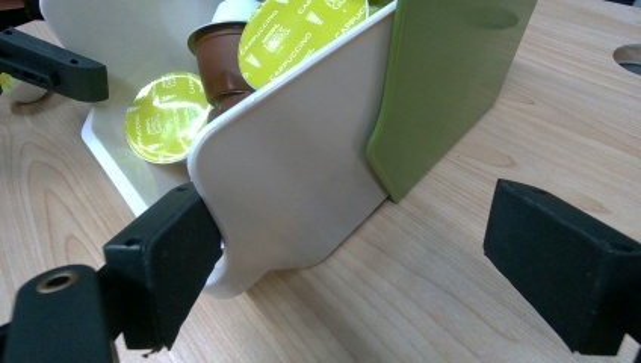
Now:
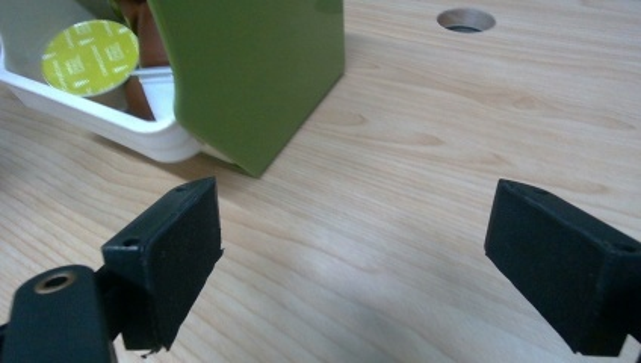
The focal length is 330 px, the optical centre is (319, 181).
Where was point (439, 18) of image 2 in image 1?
[615, 53]
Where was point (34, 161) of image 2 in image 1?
hidden
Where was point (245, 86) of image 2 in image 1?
[421, 122]
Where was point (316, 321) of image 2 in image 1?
out of view
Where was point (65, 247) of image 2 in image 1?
hidden
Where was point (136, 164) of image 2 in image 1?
hidden
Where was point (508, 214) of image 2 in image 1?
on the gripper
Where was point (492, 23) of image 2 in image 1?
out of view
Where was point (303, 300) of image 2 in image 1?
[433, 345]
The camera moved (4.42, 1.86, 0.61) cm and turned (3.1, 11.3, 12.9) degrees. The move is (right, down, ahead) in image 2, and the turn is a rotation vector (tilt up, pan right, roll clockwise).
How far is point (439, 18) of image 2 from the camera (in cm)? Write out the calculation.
In image 1: (615, 53)
Lens distortion: small
With the camera's turn undone = (615, 53) rotated by (-3.1, -11.3, -12.9) degrees = (483, 41)
Disparity in x = 483 - 439 = 44 px
Pixels from centre = 483 - 319 = 164 px
Depth = (focal length * move right - pixels from centre * move ahead) / disparity = (330 * 4.42 - 164 * 0.61) / 44 = (1458.6 - 100.04) / 44 = 1358.56 / 44 = 30.9 cm
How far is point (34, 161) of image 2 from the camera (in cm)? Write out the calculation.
In image 1: hidden, so can't triangulate
Depth ≈ 21.5 cm
